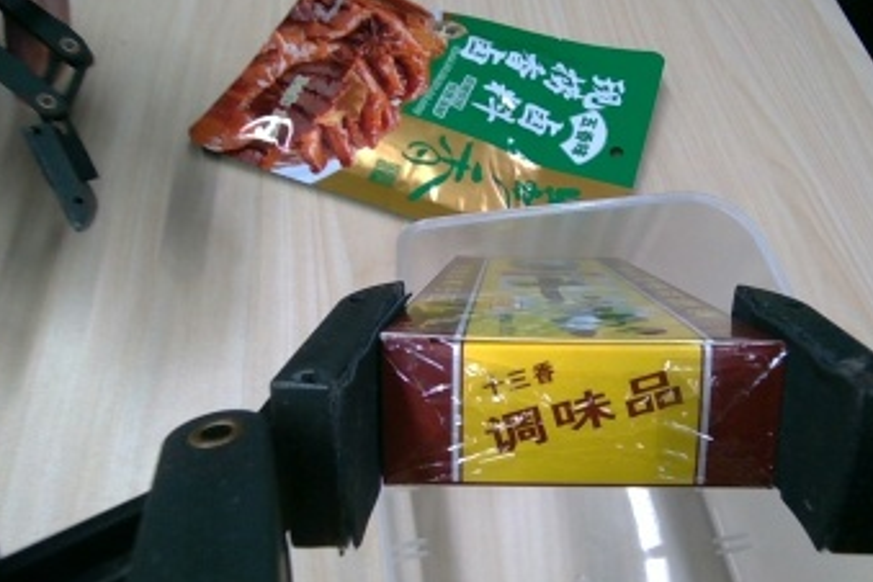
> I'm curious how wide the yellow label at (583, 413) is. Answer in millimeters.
Probably around 20 mm.
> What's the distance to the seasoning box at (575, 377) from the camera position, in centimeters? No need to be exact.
Roughly 8 cm.
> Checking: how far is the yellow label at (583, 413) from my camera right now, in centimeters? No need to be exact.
Its depth is about 8 cm.
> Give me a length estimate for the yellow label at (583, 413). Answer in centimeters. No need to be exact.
3 cm, roughly.
